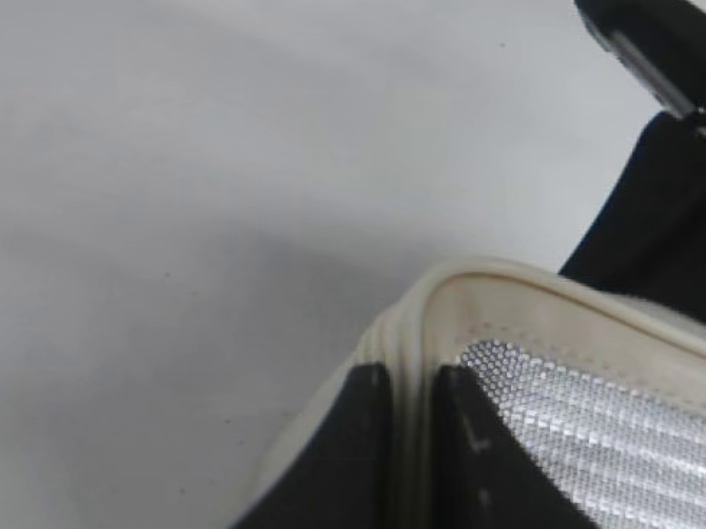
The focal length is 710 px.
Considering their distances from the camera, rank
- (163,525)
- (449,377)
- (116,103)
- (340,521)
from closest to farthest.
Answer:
1. (340,521)
2. (449,377)
3. (163,525)
4. (116,103)

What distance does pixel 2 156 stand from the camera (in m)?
0.280

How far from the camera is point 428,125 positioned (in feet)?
1.054

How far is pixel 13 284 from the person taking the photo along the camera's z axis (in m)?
0.265

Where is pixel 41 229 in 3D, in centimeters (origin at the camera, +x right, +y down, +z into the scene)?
(-11.6, -1.4, 27.4)

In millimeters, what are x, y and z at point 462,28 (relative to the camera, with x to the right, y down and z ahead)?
(54, -117, 344)

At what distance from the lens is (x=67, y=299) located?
0.267 m

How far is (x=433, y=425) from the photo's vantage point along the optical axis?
106mm

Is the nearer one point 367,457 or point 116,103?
point 367,457

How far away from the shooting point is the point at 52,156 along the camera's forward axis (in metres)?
0.284

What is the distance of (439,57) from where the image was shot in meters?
0.335

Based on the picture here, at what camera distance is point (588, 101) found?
343 mm

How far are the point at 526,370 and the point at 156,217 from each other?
187 millimetres

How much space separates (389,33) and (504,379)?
238 mm

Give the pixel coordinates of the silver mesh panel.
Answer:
(682,482)

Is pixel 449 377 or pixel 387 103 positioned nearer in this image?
pixel 449 377

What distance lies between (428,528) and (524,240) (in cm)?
22.4

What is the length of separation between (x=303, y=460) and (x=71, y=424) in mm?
189
